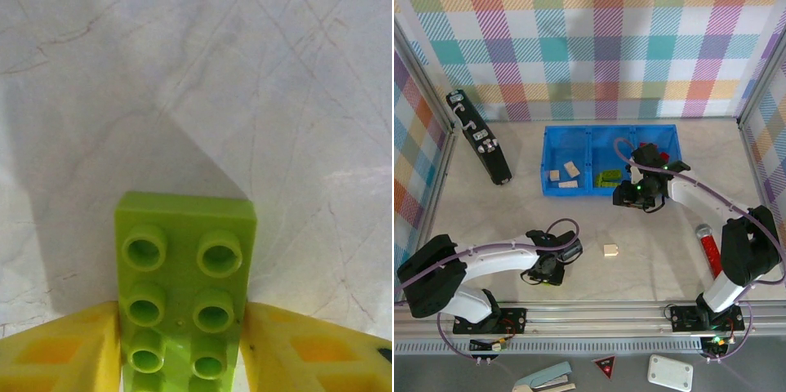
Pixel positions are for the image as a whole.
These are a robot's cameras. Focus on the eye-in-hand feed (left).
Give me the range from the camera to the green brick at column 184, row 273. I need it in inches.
3.0 inches
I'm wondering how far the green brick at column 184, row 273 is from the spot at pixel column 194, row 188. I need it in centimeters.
2.0 centimeters
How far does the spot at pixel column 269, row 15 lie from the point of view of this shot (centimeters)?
6.2 centimeters
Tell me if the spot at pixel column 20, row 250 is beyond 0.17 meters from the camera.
No
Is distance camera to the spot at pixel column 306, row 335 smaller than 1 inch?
No
